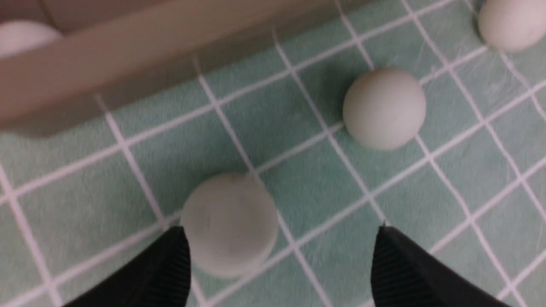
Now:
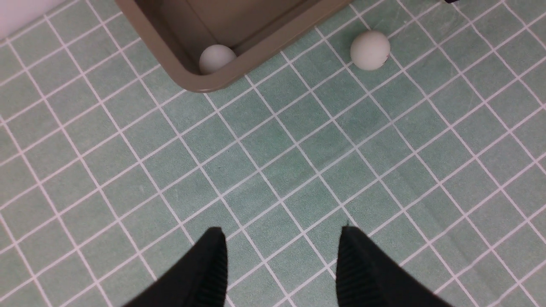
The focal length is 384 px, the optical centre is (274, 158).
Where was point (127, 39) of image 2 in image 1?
out of view
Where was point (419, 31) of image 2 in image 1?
[455, 91]
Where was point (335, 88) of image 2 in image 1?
[304, 175]
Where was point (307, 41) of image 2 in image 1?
[257, 69]
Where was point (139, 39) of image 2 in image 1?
out of view
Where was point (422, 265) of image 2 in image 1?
out of view
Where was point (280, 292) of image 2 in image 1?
out of view
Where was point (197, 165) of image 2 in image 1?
out of view
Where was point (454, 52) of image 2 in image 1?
[510, 139]
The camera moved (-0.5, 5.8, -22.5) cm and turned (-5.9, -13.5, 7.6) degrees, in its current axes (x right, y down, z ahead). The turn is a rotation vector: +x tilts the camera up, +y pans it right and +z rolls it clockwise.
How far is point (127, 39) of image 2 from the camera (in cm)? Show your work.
Same point in image 1: out of view, so can't triangulate
Estimated depth ≈ 41.9 cm
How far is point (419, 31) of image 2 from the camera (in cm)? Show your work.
Same point in image 1: (455, 91)
Lens distortion: small
With the camera's turn undone = (455, 91) rotated by (5.9, 13.5, -7.6) degrees = (574, 0)
Disparity in x = 574 - 419 = 155 px
Pixels from centre = 574 - 274 = 300 px
Depth = (focal length × move right - pixels from centre × move ahead) / disparity = (384 × (-0.5) - 300 × (-22.5)) / 155 = (-192 - (-6750)) / 155 = 6558 / 155 = 42.3 cm
